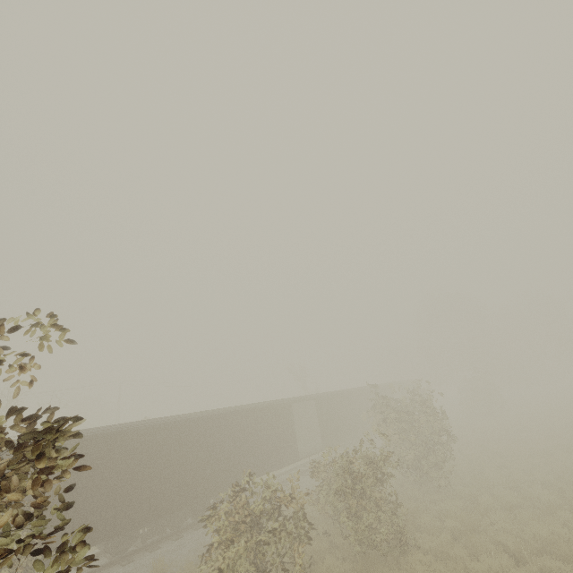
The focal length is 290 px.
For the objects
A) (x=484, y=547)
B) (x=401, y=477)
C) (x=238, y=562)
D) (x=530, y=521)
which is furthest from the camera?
(x=401, y=477)

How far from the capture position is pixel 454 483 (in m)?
14.7

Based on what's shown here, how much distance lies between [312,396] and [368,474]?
1328cm

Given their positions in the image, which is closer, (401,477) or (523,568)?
(523,568)

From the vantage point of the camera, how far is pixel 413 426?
15.0 metres

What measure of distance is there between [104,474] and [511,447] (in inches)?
929

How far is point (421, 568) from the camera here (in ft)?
26.0

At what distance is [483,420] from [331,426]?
66.9 ft

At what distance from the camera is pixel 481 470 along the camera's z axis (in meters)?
16.3

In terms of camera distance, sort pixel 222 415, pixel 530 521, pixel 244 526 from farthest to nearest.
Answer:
pixel 222 415 > pixel 530 521 > pixel 244 526

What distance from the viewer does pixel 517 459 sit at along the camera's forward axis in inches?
690

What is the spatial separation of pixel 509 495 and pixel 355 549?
741 centimetres

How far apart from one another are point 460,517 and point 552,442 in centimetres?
1391

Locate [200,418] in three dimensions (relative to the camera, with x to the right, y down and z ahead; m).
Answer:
(-4.45, 6.80, 14.76)

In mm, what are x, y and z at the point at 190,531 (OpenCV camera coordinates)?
(-4438, 11291, 13211)

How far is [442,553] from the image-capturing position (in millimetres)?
9195

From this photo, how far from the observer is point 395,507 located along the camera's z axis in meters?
10.5

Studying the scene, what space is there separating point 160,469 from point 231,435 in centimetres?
403

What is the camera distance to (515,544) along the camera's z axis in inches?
346

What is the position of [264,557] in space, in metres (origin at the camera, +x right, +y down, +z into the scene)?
(-0.58, 7.14, 7.55)

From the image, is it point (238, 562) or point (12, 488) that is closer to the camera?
point (12, 488)

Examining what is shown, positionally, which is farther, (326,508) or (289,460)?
(289,460)
